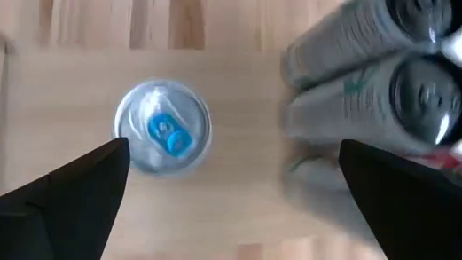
Is the tall can seen at 401,16 still farther away than 3.3 cm along the line the tool tip is pointing? True or false?
Answer:
True.
Which side of the fingers is the tall can seen at 401,16 on, and how far over? Round it.
Answer:
9 cm to the right.
Vertical offset of the tall can seen at 401,16 w.r.t. gripper axis, end-effector frame. Round it.
Answer:
4 cm up.
